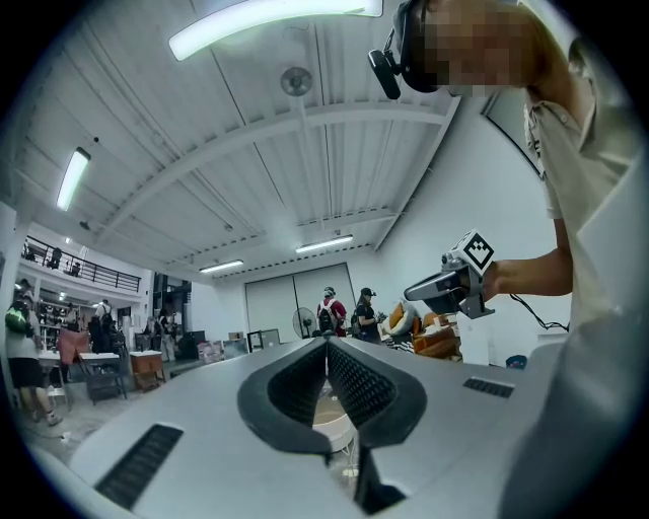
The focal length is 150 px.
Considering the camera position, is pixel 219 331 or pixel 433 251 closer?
pixel 433 251

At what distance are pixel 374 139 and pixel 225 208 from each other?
7.495ft

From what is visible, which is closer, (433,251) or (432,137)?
(432,137)

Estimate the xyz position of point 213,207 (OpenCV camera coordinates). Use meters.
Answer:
(-1.709, -0.848, 1.986)

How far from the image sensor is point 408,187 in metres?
2.08

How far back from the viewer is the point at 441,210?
5.943ft

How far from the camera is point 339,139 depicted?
4.695 feet

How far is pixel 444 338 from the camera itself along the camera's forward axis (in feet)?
5.68

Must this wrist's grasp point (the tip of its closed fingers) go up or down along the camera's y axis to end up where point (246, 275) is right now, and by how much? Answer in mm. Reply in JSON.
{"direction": "down", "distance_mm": 299}

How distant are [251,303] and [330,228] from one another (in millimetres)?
2857

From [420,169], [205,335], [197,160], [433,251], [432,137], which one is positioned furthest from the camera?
[205,335]

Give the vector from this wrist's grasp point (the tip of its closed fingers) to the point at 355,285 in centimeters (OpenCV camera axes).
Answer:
(76.5, 53.2, 371.4)

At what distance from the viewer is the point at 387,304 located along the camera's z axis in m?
3.68

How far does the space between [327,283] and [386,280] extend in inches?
61.34

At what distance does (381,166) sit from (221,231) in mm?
2976

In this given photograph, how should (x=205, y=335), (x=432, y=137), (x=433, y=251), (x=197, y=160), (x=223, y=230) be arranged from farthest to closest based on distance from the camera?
(x=205, y=335)
(x=223, y=230)
(x=433, y=251)
(x=432, y=137)
(x=197, y=160)

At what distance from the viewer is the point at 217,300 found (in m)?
3.80

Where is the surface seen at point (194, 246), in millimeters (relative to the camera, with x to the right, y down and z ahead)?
(-2955, -353, 2859)

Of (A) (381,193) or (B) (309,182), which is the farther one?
(A) (381,193)

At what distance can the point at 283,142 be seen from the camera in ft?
4.45

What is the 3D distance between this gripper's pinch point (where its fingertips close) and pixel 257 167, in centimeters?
205.4

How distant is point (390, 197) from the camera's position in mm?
2529

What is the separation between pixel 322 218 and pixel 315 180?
921 mm

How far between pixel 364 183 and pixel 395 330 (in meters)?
2.58

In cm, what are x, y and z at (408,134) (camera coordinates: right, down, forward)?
(98.4, -151.9, 137.3)

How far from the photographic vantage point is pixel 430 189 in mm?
1914

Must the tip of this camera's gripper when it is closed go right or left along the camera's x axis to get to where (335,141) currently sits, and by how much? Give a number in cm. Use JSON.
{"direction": "right", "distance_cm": 10.6}
